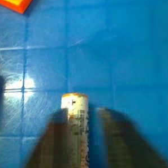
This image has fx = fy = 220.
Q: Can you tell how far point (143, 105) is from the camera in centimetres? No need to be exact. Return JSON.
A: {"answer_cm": 12}
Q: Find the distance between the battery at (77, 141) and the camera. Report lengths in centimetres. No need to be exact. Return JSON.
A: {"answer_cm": 10}
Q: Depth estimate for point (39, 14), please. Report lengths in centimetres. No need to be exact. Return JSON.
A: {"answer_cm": 14}
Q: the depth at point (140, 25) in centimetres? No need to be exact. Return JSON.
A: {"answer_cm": 14}
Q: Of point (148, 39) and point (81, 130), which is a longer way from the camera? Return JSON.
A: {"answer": "point (148, 39)"}
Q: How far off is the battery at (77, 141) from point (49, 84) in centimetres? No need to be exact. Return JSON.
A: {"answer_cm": 4}
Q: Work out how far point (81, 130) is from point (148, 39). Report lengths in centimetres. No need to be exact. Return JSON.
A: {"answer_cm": 7}
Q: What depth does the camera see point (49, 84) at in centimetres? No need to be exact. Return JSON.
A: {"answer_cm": 13}
